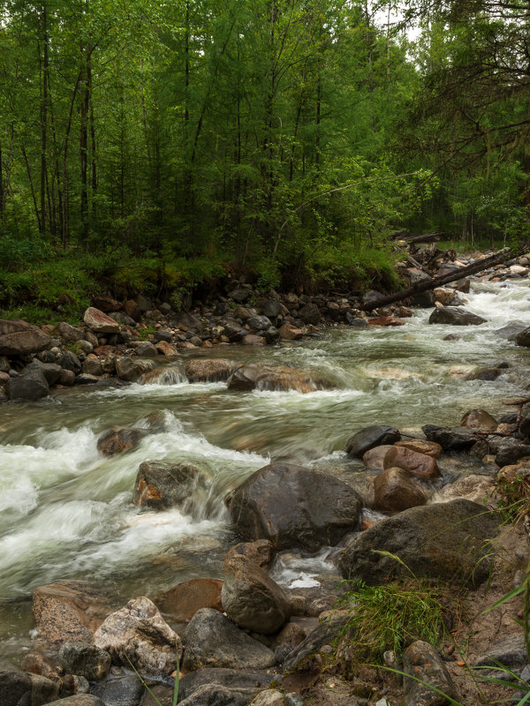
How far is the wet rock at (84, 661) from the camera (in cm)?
358.0
